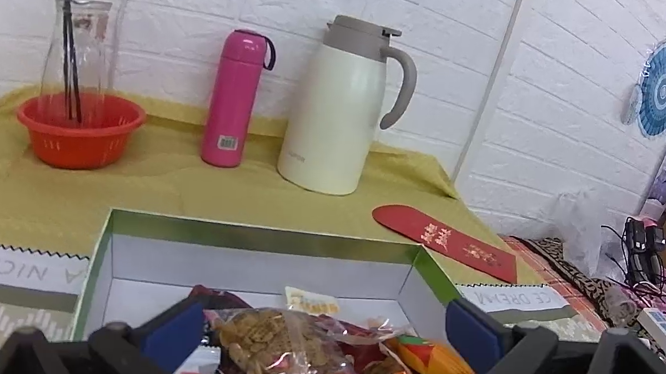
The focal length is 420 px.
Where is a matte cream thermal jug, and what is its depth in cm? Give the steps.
Location: (338, 111)
Edge pixels: (306, 190), (387, 26)
Size in pixels = sqrt((387 - 306)^2 + (190 - 26)^2) = 183 px
Real size: about 26.5 cm
Distance from the camera = focal length * real size / size in pixels = 420 * 26.5 / 183 = 60.8 cm
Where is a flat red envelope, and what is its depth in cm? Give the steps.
Location: (444, 241)
Edge pixels: (377, 207), (516, 273)
Size in pixels = sqrt((516 - 377)^2 + (273 - 207)^2) = 154 px
Real size: about 22.8 cm
Distance from the camera = focal length * real size / size in pixels = 420 * 22.8 / 154 = 62.2 cm
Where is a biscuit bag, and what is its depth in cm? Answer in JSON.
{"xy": [266, 336], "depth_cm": 23.8}
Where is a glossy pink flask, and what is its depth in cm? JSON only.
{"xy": [233, 97], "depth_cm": 55.3}
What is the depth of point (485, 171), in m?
0.85
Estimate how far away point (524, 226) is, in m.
0.98
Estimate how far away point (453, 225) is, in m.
0.65
